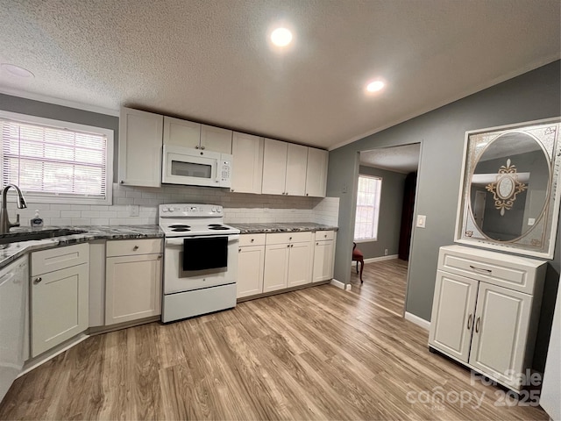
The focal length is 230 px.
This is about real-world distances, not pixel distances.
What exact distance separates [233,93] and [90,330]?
2614 mm

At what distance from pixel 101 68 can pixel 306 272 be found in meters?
3.23

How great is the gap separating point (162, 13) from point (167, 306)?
2.43 meters

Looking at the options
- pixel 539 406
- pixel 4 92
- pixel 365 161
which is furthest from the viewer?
pixel 365 161

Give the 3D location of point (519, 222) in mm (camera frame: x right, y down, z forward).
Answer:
(2034, 101, 1983)

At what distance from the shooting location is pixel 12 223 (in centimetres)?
205

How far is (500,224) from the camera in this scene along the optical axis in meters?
2.10

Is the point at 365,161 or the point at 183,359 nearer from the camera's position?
the point at 183,359

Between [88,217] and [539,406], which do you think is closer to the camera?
[539,406]

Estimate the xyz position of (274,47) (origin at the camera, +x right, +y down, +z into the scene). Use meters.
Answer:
(-0.04, -1.21, 1.73)

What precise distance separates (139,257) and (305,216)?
2.68 meters

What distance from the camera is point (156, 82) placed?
209 centimetres

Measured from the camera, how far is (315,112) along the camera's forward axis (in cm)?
273

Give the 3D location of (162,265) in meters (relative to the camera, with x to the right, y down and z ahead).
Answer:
(-1.21, 0.56, 2.39)

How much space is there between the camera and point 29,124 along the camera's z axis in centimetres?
229

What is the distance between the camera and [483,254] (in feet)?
6.46

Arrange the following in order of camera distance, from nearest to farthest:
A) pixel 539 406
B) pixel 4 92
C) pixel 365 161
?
pixel 539 406
pixel 4 92
pixel 365 161

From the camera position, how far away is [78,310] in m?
2.00

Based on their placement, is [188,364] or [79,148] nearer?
[188,364]

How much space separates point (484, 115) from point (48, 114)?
14.0ft

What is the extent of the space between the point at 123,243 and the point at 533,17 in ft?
11.6

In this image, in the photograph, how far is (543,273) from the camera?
5.81 ft

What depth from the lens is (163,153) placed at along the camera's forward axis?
257cm
